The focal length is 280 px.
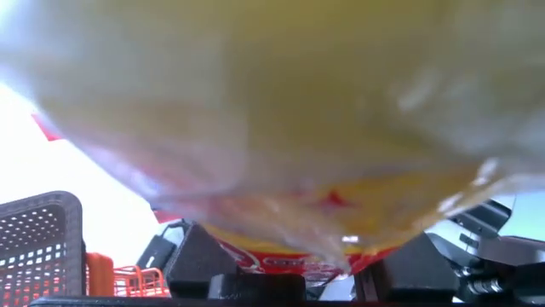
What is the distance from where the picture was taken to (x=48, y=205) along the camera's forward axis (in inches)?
13.32

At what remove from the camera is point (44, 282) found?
0.345 meters

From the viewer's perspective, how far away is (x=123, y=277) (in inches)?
20.01

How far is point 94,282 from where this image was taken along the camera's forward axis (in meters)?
0.386

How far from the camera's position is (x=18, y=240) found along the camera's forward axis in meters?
0.348

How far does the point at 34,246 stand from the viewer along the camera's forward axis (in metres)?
0.355

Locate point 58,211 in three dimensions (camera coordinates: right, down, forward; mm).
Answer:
(-266, 67, 347)

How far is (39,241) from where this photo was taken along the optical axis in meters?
0.356

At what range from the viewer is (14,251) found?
1.155 feet

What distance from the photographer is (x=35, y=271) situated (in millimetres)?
351
